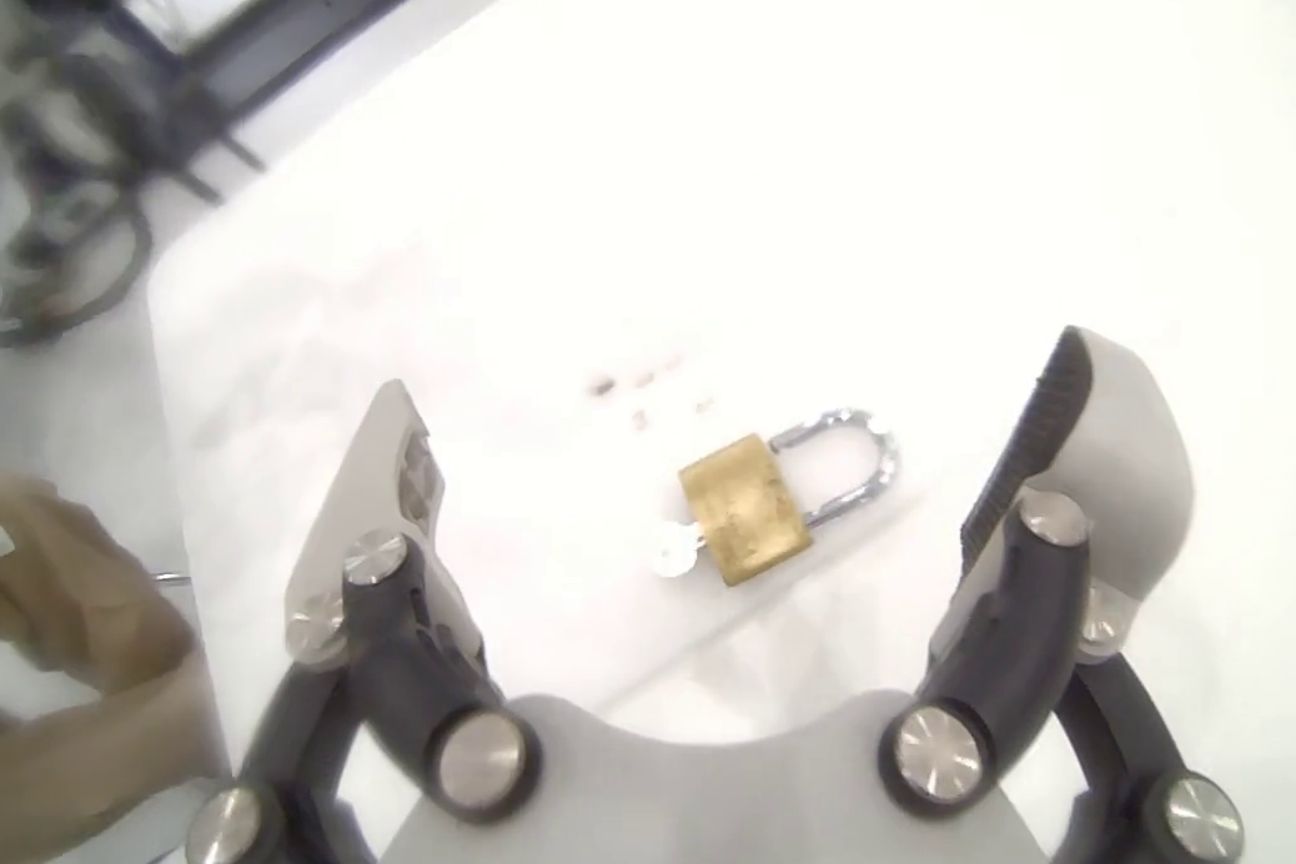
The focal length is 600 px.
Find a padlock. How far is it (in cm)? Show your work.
Pixel: (749, 526)
Opposite edges: (657, 554), (890, 433)
Apparent size = sqrt((890 - 657)^2 + (554 - 433)^2) = 263 px
True size: about 9.8 cm
Depth = focal length * true size / apparent size = 600 * 9.8 / 263 = 22.4 cm
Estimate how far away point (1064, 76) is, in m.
0.27
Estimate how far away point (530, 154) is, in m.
0.34
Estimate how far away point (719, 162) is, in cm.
30.6
